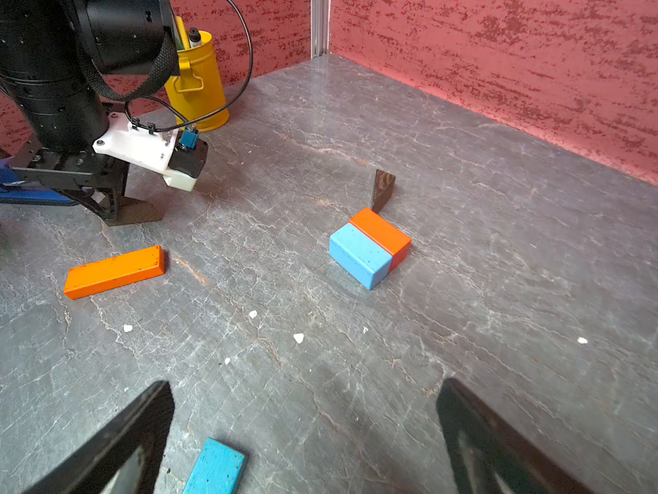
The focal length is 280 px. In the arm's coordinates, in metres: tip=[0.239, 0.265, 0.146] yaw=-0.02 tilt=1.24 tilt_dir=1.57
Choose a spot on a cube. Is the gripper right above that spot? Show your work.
Cube: at (355, 251)
Spot straight below the gripper: (309, 465)
Error right in the picture ≈ 0.048 m
Error up in the picture ≈ 0.150 m
Picture right, in the arm's axes = (cos(yaw), sin(yaw)) = (cos(-0.02), sin(-0.02)) = (1.000, -0.020)
Picture up, in the arm's axes = (-sin(yaw), cos(yaw)) = (0.020, 1.000)
Move = error right × picture right + error up × picture up = 0.048 × (1.000, -0.020) + 0.150 × (0.020, 1.000) = (0.051, 0.149) m
Target = tip + move = (0.239, 0.265) + (0.051, 0.149) = (0.290, 0.414) m
Length of the move = √(0.051² + 0.149²) = 0.157 m
Lined up (within 0.02 m)? 0.157 ≥ 0.02, so no
